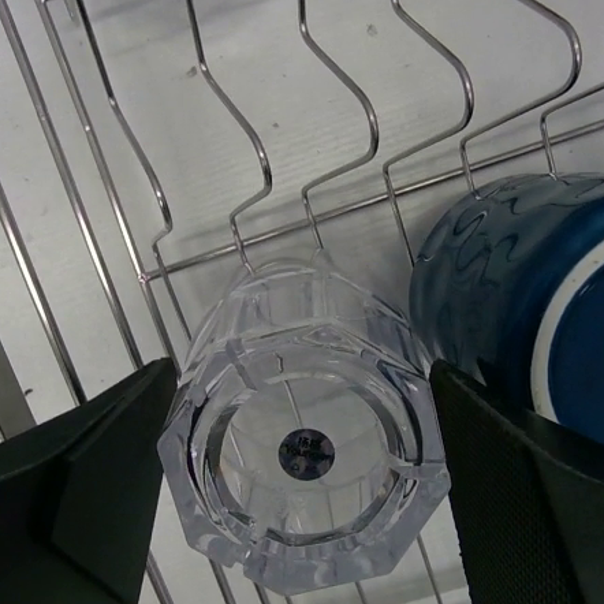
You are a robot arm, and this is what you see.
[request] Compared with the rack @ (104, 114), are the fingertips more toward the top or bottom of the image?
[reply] The fingertips are closer to the bottom edge than the rack @ (104, 114).
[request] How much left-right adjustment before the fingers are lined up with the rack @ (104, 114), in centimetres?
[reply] I'd say 8.2cm to the left.
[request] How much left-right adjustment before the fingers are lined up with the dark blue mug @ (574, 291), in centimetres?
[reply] I'd say 6.0cm to the right.
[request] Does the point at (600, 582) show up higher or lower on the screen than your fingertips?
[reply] In the picture, the point at (600, 582) appears lower than the fingertips.
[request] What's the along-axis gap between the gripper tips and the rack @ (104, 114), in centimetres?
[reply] Looks like 11.6cm.
